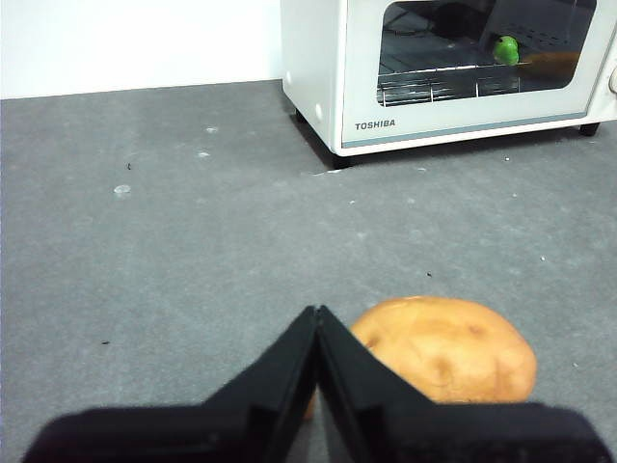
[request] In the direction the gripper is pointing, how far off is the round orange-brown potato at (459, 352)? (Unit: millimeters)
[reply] about 49 millimeters
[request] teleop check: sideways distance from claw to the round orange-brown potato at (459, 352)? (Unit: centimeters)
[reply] right: 5.9 centimeters
